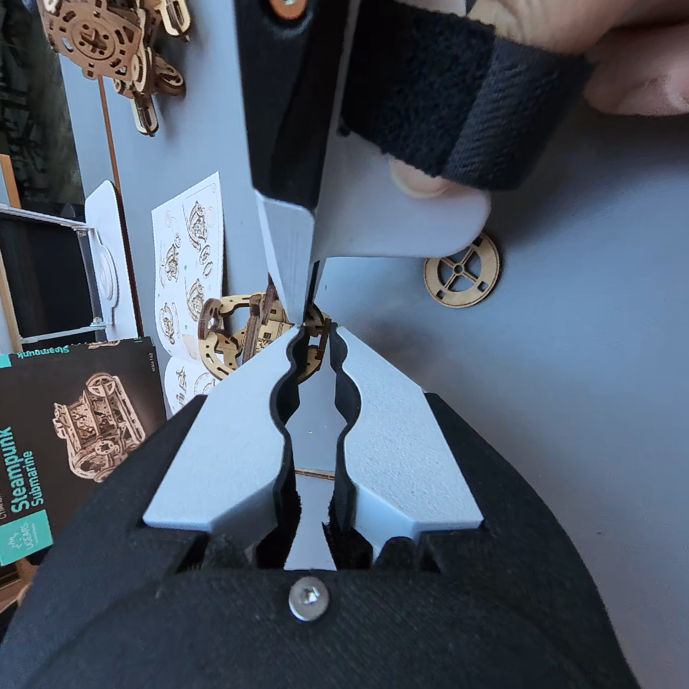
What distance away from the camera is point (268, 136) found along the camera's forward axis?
6.7 cm

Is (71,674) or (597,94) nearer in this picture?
(71,674)

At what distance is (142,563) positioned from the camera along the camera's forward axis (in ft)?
0.18

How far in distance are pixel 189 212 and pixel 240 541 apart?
285 mm

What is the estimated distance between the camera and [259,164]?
7.3 cm

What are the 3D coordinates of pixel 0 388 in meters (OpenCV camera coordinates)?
(-0.317, 0.041, 0.288)

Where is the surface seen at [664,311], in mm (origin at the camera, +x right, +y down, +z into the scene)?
(89, -9, 104)

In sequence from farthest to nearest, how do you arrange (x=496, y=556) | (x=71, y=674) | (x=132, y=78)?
(x=132, y=78) → (x=496, y=556) → (x=71, y=674)

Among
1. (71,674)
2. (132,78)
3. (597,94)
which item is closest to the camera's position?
(71,674)

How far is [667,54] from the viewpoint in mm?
70

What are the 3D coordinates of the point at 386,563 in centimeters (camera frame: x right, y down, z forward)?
(0.7, 3.7, 5.6)

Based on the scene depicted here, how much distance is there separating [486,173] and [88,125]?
1.859 ft

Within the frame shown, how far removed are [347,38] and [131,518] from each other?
0.324ft

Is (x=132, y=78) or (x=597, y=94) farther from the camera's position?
(x=132, y=78)

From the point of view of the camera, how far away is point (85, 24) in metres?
0.21

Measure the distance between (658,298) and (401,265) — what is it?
0.09m

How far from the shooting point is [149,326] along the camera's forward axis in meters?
0.40

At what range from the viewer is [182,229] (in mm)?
295

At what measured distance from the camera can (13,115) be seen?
3.54 meters

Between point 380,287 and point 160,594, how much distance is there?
0.468 feet

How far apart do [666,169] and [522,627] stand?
0.385ft

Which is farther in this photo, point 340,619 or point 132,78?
point 132,78

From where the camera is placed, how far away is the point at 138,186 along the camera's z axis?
0.35 m
